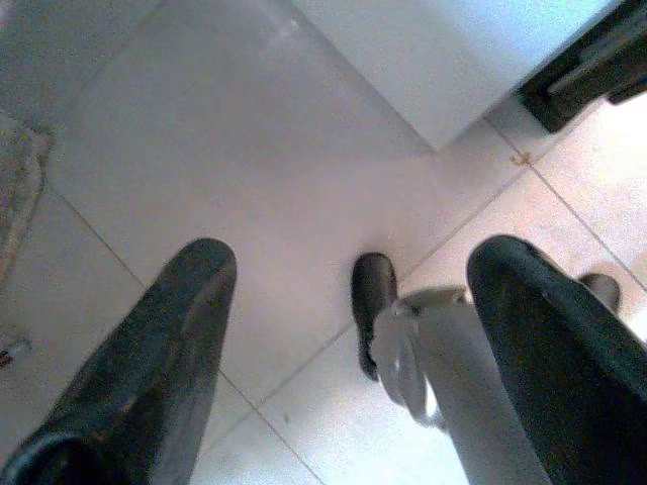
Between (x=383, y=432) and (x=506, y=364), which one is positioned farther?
(x=383, y=432)

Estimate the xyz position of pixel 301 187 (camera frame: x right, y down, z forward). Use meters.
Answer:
(-0.039, -0.083, 0.635)

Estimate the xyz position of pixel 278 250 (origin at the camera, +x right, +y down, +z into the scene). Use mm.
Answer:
(-75, 14, 641)

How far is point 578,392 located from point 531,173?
62.7 cm

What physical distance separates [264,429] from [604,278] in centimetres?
57.1

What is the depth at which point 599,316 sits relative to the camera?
6.7cm

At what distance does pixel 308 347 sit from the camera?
25.47 inches

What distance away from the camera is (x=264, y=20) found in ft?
2.045

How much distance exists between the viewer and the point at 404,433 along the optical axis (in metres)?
0.648

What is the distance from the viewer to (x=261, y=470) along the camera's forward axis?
2.176 feet

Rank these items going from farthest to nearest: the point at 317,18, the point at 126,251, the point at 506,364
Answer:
the point at 126,251
the point at 317,18
the point at 506,364

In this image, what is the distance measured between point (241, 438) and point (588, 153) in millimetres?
687

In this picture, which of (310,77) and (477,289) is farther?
(310,77)

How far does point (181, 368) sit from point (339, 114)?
0.600 metres

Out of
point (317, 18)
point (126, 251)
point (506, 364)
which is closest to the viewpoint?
point (506, 364)

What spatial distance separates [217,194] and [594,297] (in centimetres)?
61.8

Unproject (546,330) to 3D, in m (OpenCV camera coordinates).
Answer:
(0.039, 0.016, 0.073)

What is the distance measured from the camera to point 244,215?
64.3 cm

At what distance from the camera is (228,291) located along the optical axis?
3.68 inches

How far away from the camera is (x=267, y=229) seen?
64.1 cm

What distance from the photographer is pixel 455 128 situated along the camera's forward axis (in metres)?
0.489

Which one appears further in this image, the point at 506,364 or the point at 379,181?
the point at 379,181

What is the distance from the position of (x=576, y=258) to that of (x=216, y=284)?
2.141 feet
